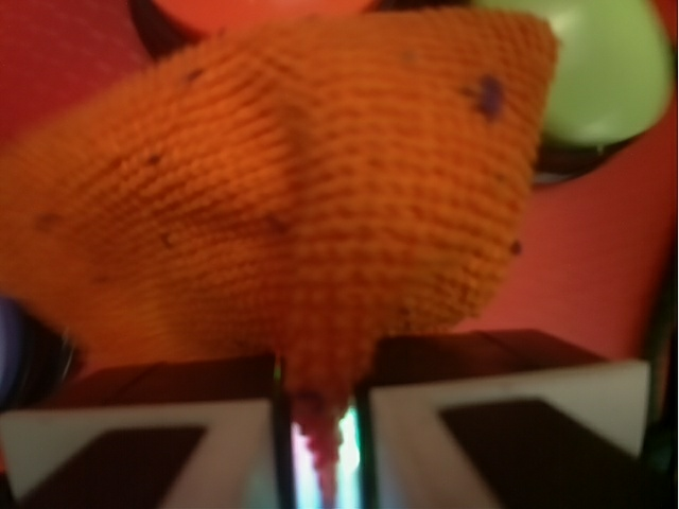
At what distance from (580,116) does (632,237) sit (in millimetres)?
70

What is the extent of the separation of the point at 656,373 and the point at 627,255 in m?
0.054

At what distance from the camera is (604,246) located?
0.409 ft

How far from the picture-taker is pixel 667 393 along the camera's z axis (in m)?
0.132

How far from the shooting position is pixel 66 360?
11.3 cm

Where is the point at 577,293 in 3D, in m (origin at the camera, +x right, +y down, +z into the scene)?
(0.096, 0.013, 0.126)

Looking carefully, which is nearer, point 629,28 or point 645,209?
point 629,28

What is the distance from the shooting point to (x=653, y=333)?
12.8 centimetres

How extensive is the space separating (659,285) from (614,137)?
8.0 centimetres

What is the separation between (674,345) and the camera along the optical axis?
0.128 meters

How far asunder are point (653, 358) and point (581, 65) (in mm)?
123

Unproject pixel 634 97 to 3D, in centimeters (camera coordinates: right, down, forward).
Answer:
(8.6, -4.5, 8.6)

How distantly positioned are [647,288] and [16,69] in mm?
244

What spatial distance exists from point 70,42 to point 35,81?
17 millimetres

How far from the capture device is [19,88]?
10.4 centimetres

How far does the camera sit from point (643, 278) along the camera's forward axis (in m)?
0.127

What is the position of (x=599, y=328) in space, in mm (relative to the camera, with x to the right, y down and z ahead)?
(108, 27, 128)

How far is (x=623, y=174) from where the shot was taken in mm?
122

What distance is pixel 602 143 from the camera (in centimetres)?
9.2
